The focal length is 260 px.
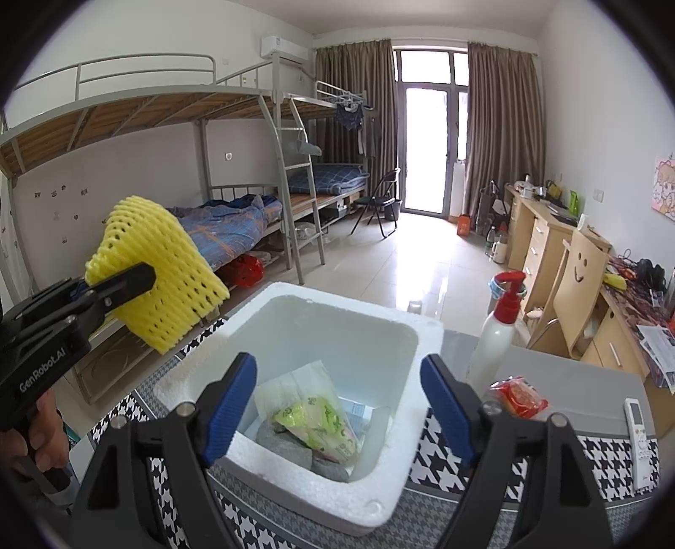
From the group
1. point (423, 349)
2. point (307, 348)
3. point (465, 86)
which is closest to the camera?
point (423, 349)

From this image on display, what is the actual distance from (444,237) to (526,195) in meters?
1.18

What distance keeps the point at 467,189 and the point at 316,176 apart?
81.09 inches

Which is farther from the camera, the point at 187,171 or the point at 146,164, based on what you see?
the point at 187,171

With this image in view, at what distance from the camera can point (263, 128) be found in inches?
106.69

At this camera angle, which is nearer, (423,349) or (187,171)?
(423,349)

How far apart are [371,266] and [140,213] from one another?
2211 millimetres

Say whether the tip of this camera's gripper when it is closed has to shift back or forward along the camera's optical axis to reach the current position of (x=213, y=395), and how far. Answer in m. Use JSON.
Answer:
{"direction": "back", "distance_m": 0.047}

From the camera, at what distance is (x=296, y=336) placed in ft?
0.86

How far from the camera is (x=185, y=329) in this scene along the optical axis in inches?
5.81

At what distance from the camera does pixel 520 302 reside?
0.715 ft

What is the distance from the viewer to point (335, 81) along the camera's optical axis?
3.01 meters

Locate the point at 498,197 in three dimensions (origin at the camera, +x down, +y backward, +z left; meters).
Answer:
(-1.055, -2.481, -1.887)

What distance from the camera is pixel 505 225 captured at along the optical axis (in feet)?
7.85

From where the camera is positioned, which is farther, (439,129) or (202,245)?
(439,129)

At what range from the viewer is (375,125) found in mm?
3110

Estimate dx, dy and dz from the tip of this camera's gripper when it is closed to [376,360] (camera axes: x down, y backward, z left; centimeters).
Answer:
(3.1, -10.5, -3.5)

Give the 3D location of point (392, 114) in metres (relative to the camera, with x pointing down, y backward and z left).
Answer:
(-2.417, -2.973, -0.767)

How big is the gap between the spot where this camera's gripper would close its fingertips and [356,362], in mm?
121

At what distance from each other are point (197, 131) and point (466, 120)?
127.76 inches

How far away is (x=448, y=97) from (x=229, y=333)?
3.99m

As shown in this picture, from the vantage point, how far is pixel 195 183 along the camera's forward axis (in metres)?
2.13

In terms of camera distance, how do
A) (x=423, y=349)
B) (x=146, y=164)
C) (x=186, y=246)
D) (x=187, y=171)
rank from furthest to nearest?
(x=187, y=171) → (x=146, y=164) → (x=423, y=349) → (x=186, y=246)

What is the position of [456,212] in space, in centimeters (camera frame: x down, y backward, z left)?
(-110.6, -339.7, -173.6)

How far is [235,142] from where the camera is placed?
2.41 m

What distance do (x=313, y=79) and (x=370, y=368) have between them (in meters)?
4.42

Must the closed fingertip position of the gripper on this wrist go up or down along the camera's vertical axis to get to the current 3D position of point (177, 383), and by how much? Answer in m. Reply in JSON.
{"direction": "down", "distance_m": 0.034}
